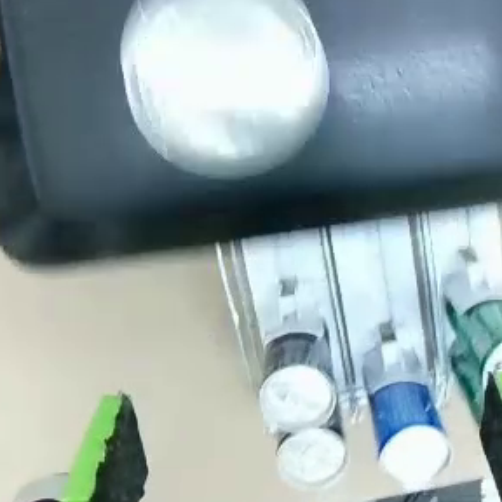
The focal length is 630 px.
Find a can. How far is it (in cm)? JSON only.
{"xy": [412, 443], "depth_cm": 40.7}
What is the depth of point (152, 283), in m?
0.54
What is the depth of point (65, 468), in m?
0.60
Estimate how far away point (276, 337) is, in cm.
46.3
